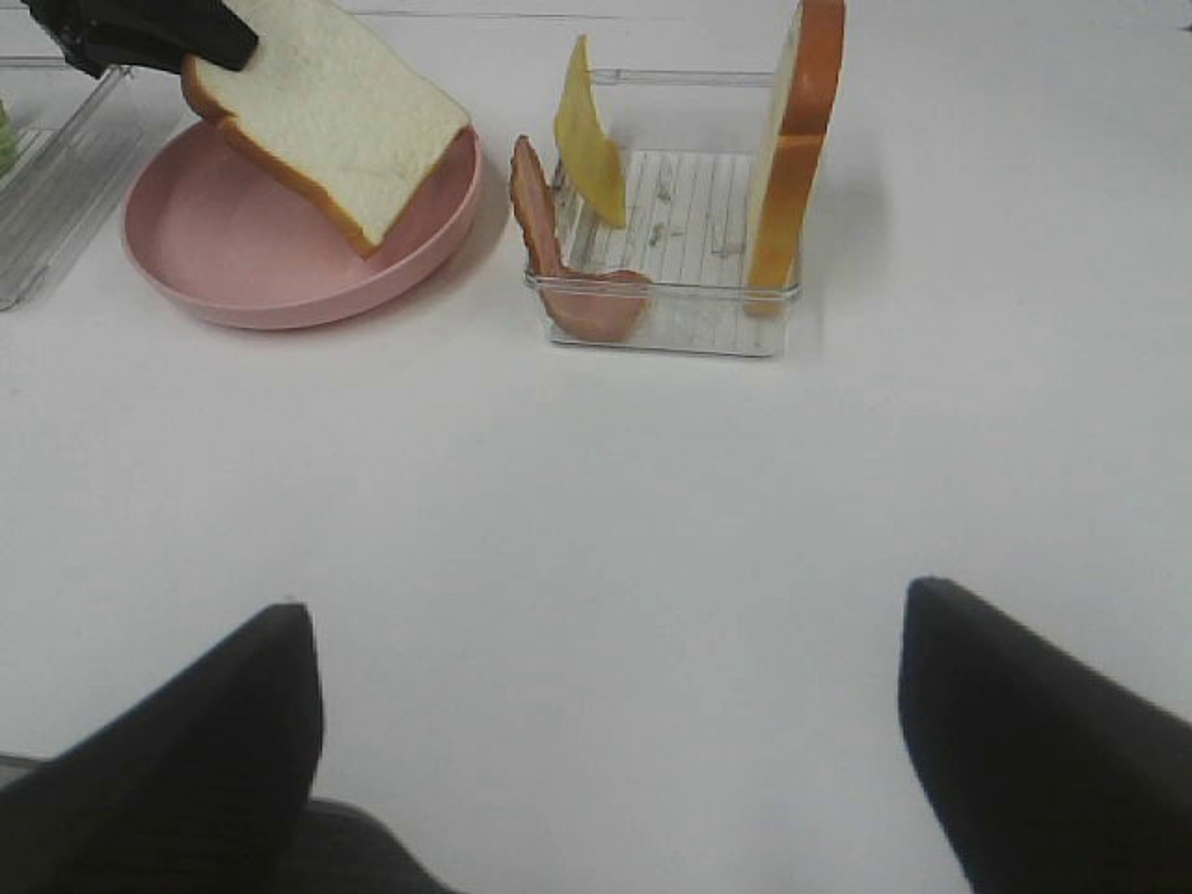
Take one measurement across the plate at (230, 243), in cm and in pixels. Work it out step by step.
Actual span ≈ 19.2 cm
Edges: (123, 224), (466, 231)
Span in the image = √((466 − 123)² + (231 − 224)²) = 343 px
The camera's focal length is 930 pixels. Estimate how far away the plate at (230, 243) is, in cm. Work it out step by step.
Depth = focal length × actual span / span in the image = 930 × 19.2 / 343 = 52.1 cm
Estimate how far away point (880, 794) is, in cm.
33.6
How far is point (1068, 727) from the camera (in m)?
0.083
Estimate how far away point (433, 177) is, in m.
0.565
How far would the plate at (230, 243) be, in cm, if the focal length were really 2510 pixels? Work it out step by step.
Depth = focal length × actual span / span in the image = 2510 × 19.2 / 343 = 140.5 cm
